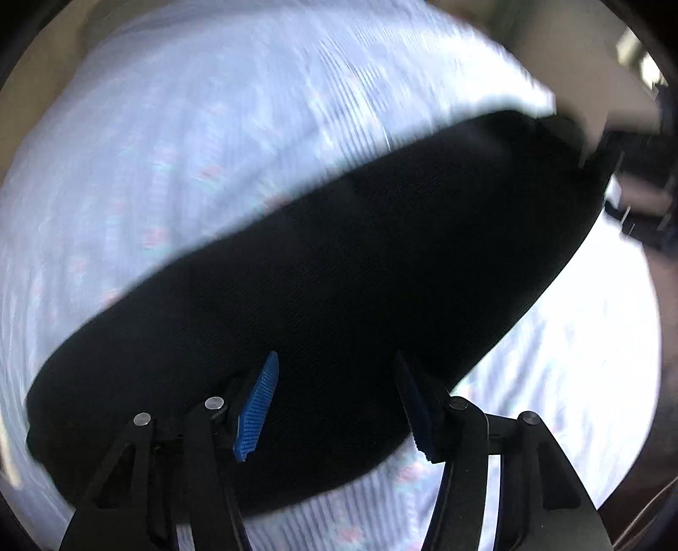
Given the surface at column 269, row 435 and the surface at column 494, row 413, the farther one from the lens is the surface at column 494, row 413.
In camera coordinates, the surface at column 123, row 375 has a depth of 0.131 m.
The 3D distance between the surface at column 494, row 413 and the surface at column 215, row 312 comes to 0.217 m.
Looking through the camera, the surface at column 234, row 193 is about 0.183 m away.
The camera is separated from the surface at column 215, row 312 by 0.151 m.
The range from the camera to the surface at column 115, row 230 is 0.163 m.
The surface at column 291, row 237 sits 0.168 m from the camera.
